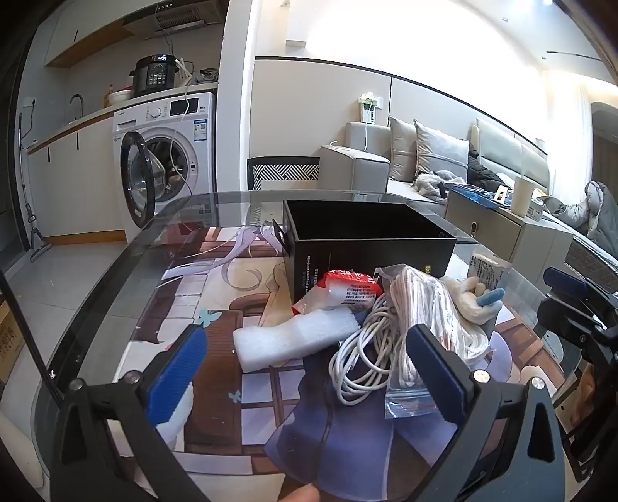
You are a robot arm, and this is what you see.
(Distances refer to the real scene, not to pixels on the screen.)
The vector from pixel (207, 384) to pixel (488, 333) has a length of twenty-five centimetres.
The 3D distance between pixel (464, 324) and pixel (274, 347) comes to sixteen centimetres.
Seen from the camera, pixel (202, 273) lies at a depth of twenty-seven centimetres.
